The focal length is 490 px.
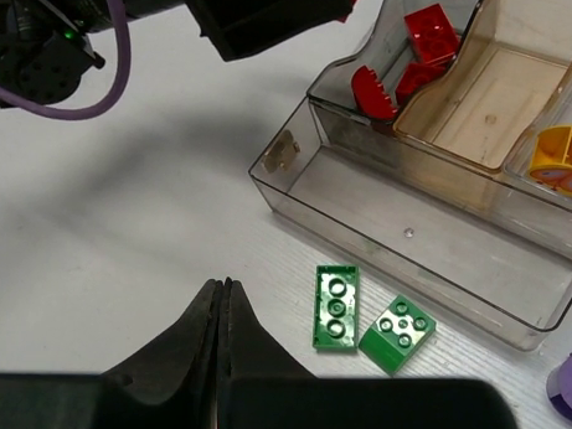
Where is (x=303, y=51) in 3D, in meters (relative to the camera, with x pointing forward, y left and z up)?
(0.504, -0.017, 0.165)

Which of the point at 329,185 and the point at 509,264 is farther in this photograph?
the point at 329,185

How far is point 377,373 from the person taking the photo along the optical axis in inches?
13.76

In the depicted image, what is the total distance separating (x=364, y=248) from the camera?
0.383m

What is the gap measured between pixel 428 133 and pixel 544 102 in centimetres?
9.2

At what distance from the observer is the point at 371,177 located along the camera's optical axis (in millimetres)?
420

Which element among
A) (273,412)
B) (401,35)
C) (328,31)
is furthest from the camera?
(328,31)

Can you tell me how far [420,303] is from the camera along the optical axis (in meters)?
0.365

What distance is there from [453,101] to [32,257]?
1.403ft

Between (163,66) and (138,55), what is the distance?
45 mm

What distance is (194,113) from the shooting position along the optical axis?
19.88 inches

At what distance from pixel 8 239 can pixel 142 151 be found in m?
0.174

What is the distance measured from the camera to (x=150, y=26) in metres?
0.586

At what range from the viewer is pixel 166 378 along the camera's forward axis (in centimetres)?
7.4

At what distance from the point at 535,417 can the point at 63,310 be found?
39.0 cm

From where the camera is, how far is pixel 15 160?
547 millimetres

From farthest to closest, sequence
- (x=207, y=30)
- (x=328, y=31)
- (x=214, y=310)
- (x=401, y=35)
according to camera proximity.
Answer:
(x=328, y=31)
(x=401, y=35)
(x=207, y=30)
(x=214, y=310)

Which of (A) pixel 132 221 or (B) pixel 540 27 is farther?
(A) pixel 132 221

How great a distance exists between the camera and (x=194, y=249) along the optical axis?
1.419 ft

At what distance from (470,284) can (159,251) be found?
26.4 centimetres

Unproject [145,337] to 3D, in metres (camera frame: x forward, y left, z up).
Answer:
(0.406, 0.121, -0.106)

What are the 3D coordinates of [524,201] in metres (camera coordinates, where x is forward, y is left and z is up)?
(0.331, -0.155, 0.008)

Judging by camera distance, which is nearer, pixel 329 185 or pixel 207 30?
pixel 207 30
